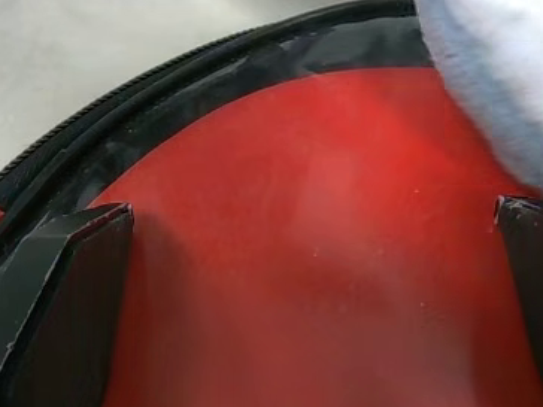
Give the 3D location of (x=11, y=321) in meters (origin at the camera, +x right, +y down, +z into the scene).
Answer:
(-0.028, 0.013, 0.062)

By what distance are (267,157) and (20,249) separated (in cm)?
5.0

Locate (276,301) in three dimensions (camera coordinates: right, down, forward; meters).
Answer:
(0.001, 0.016, 0.096)

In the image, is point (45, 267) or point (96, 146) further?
point (96, 146)

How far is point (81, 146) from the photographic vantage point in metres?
0.106

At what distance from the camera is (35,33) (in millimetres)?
151

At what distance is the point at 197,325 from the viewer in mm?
94

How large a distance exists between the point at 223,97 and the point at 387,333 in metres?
0.055

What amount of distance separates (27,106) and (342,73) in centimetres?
7.5

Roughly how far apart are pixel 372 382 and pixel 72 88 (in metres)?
0.098

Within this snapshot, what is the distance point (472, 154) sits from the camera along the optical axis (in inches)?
4.25

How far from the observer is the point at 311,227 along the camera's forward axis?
0.103 meters

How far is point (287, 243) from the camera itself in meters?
0.102

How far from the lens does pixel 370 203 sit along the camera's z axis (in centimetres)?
10.6

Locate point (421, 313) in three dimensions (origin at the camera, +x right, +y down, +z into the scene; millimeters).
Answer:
(24, 18, 97)

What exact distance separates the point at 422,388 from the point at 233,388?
2.9 cm

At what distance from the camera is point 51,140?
10.9 centimetres

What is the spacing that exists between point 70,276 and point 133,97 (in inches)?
2.05

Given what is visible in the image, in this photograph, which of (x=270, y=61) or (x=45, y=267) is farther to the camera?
(x=270, y=61)

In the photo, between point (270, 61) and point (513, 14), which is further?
point (270, 61)

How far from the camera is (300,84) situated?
0.390 ft
